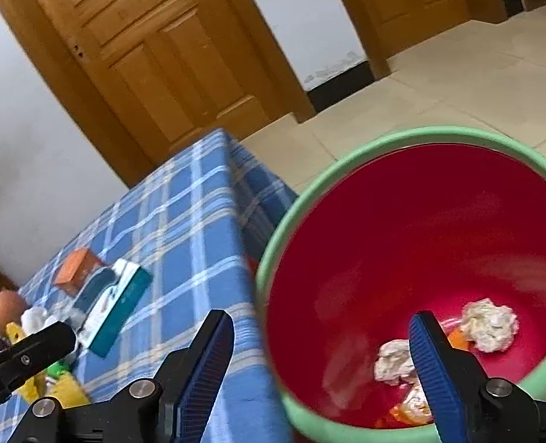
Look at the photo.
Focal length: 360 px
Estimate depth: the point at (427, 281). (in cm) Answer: 37.6 centimetres.
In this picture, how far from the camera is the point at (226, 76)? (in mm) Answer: 1731 millimetres.
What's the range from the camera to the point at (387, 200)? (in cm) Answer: 31.1 centimetres.
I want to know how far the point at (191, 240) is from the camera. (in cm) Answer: 31.5 centimetres.
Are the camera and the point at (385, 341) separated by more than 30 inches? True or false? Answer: False.
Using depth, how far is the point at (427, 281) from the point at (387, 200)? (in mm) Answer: 130 millimetres.
